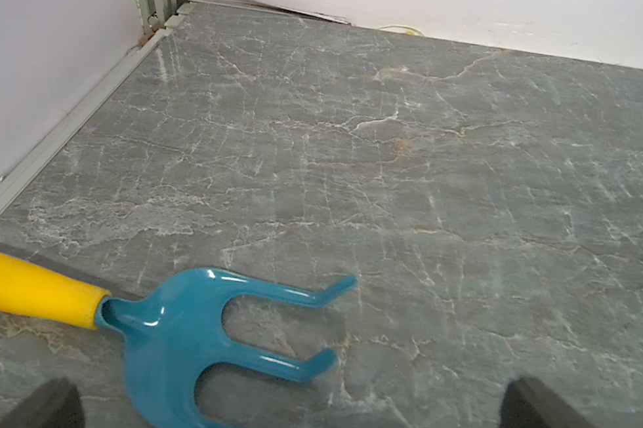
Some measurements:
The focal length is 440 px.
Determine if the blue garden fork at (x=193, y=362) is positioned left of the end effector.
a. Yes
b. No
a
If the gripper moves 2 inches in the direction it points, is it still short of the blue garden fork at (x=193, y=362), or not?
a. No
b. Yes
b
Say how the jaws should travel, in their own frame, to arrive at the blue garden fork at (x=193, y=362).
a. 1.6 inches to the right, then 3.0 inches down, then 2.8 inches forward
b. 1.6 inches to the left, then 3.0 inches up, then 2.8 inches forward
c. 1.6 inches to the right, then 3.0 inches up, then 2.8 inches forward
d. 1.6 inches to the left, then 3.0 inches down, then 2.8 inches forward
d
